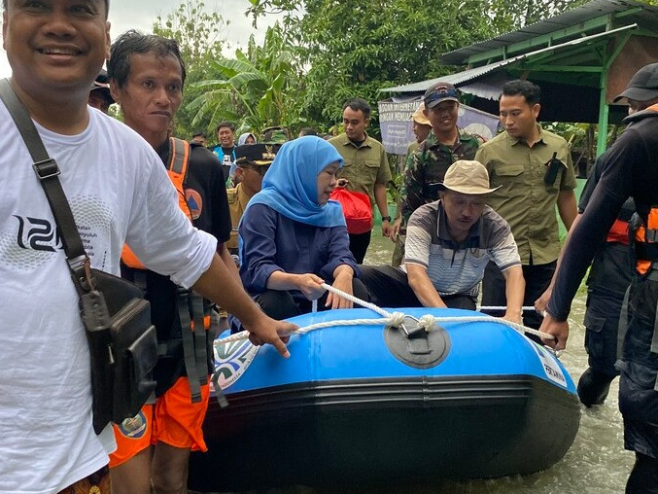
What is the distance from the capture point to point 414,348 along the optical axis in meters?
2.74

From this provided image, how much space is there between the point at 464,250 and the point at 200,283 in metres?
2.17

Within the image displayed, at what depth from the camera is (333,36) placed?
14577mm

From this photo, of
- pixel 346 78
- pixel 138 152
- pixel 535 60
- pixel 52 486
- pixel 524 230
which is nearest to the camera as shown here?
pixel 52 486

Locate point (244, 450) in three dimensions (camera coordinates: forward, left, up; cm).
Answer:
(278, 34, -82)

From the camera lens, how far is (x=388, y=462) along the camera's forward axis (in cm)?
273

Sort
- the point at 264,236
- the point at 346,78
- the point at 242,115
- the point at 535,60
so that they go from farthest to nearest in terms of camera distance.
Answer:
the point at 242,115, the point at 346,78, the point at 535,60, the point at 264,236

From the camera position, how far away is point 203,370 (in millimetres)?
2345

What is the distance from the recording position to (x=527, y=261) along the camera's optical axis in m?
4.46

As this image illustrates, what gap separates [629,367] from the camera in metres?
2.44

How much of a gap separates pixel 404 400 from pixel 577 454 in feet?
4.99

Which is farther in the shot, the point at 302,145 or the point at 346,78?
the point at 346,78

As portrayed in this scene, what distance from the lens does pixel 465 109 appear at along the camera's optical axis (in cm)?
877

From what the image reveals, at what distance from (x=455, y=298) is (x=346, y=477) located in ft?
4.61

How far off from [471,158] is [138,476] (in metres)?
3.39

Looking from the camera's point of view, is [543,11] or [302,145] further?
[543,11]

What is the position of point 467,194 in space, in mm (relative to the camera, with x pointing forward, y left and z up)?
(3531, -708, 271)

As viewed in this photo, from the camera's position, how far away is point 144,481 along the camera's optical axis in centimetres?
237

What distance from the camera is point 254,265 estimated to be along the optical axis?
10.8 ft

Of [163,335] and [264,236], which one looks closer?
[163,335]

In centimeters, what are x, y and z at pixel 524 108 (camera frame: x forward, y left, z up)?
(449, -127, 90)

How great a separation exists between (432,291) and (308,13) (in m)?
13.3

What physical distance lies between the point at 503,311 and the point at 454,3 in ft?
39.2
